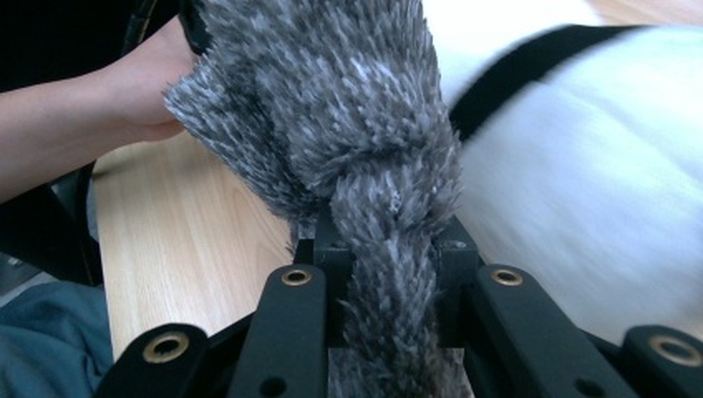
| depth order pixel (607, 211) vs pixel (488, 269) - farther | pixel (607, 211) |
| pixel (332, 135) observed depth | 3.2 in |
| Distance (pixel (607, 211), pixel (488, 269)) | 2.4 in |
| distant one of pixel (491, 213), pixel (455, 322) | pixel (491, 213) |
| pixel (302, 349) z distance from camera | 2.1 in |
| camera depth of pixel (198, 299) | 10.2 in |
